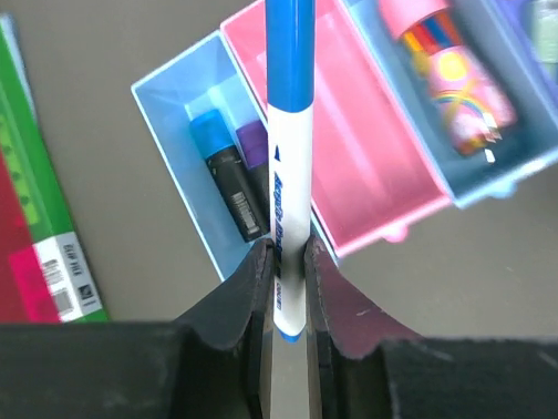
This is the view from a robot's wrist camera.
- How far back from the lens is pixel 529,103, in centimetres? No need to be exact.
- Maybe 26 cm.
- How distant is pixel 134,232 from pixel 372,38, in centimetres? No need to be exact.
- It comes to 25 cm.
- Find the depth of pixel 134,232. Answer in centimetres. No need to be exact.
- 37 cm from the camera.
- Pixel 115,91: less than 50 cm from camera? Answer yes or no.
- Yes
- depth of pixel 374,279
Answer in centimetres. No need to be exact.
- Close to 33 cm.
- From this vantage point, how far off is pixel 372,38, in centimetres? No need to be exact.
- Maybe 32 cm.
